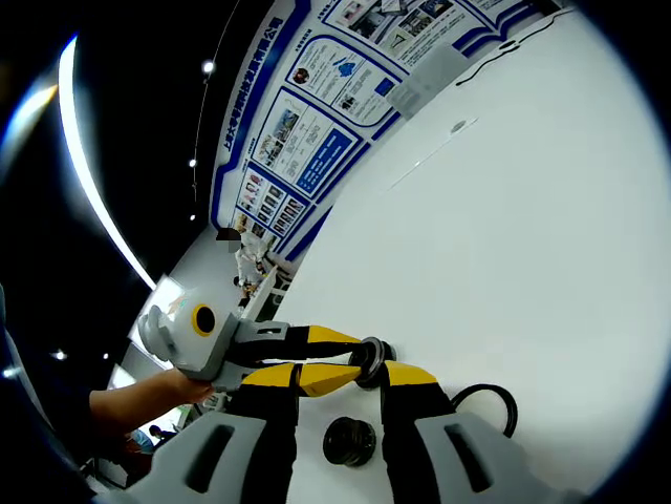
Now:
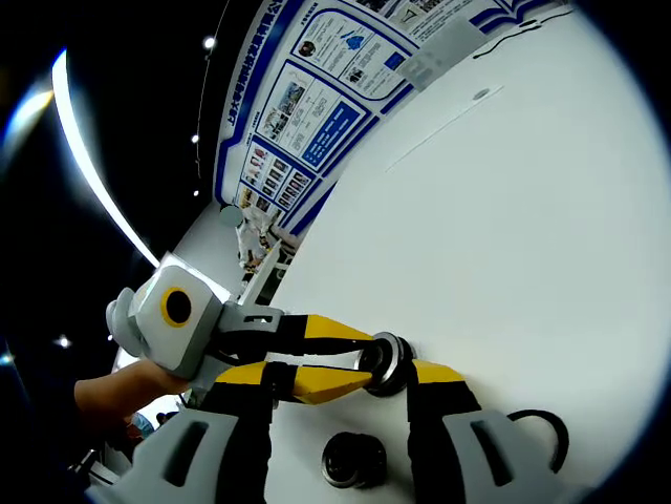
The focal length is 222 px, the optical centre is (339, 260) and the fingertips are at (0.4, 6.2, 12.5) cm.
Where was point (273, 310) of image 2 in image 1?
[280, 323]
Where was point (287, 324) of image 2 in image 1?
[293, 334]
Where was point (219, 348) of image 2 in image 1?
[235, 355]
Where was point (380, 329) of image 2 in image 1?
[367, 335]
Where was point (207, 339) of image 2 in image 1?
[225, 348]
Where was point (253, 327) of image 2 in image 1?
[266, 337]
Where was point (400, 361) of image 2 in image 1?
[381, 359]
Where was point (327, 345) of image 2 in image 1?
[325, 349]
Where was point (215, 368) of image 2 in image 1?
[234, 371]
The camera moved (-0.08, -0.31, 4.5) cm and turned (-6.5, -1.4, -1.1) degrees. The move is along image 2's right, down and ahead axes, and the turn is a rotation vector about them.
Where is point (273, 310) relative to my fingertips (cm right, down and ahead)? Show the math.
Match in image 1: (280, 323)
Lens distortion: too large to triangulate
Depth ≈ 16.8 cm
Right of the camera ≈ -5.3 cm
Down from the camera ≈ 4.0 cm
Offset = (right, down, depth) - fingertips = (-5.3, 4.0, 16.8) - (0.4, 6.2, 12.5) = (-5.7, -2.2, 4.3) cm
If I closed now, would that point be between the fingertips? no
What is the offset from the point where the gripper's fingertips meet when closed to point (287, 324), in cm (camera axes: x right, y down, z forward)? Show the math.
Match in image 1: (293, 334)
Lens distortion: small
Without the rotation = (293, 334) rotated by (6.5, 1.4, 1.1) degrees = (299, 306)
Disparity in y = 306 - 324 = -18 px
Pixels from centre = 306 - 260 = 46 px
Depth = (focal length · move down - pixels from centre · move ahead) / disparity = (222 · (-0.31) - 46 · 4.5) / (-18) = (-68.82 - 207) / (-18) = -275.82 / (-18) = 15.3 cm
Right of the camera ≈ -3.8 cm
Down from the camera ≈ 4.7 cm
Offset = (right, down, depth) - fingertips = (-3.8, 4.7, 15.3) - (0.4, 6.2, 12.5) = (-4.2, -1.5, 2.8) cm
If I closed now, would that point be between the fingertips? no
